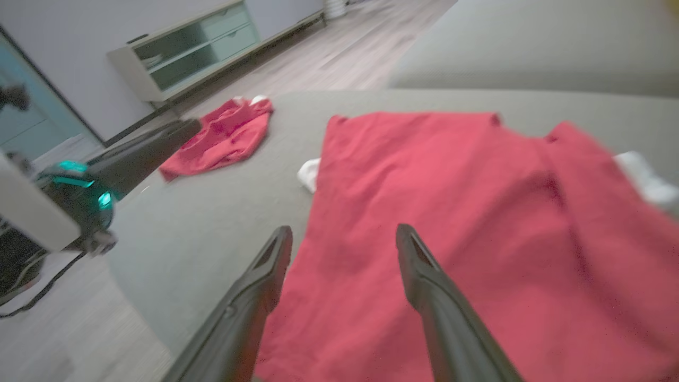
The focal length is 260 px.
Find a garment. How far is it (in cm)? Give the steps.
Pixel: (234, 120)
Opposite edges: (163, 176), (272, 107)
Apparent span = √((272 - 163)² + (176 - 107)²) = 129 px
Physical span ≈ 22.8 cm
Depth = focal length × physical span / apparent span = 260 × 22.8 / 129 = 46.0 cm
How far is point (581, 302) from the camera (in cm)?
15.3
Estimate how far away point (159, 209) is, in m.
0.391
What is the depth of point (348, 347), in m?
0.174
